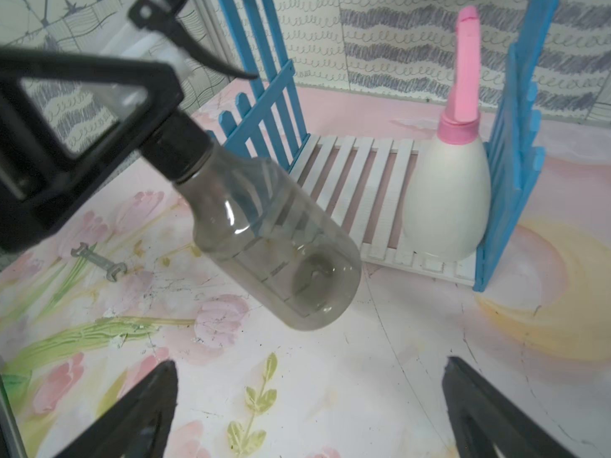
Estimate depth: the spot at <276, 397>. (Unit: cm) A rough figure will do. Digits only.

30

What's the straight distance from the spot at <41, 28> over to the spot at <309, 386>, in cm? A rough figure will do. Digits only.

72

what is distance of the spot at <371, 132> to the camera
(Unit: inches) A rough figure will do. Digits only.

20

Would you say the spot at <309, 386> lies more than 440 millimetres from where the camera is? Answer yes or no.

no

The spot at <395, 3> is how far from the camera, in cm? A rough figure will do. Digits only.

45

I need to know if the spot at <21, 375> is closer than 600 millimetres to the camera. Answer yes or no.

yes

